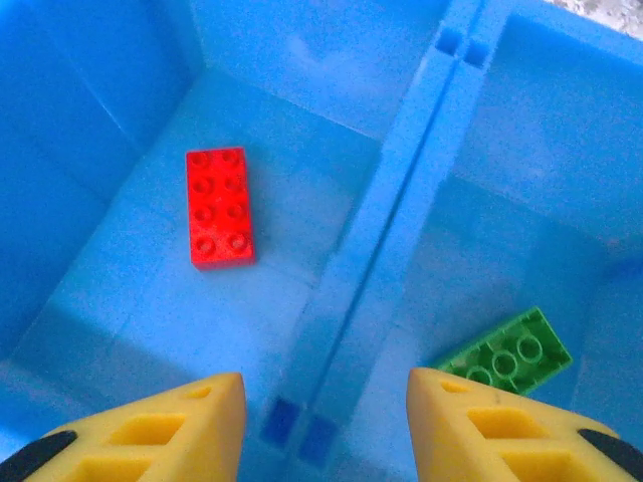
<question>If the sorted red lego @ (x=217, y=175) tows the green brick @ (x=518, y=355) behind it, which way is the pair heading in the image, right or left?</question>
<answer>left</answer>
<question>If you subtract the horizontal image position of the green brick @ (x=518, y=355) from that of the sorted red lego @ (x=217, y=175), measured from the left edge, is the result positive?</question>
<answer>no</answer>
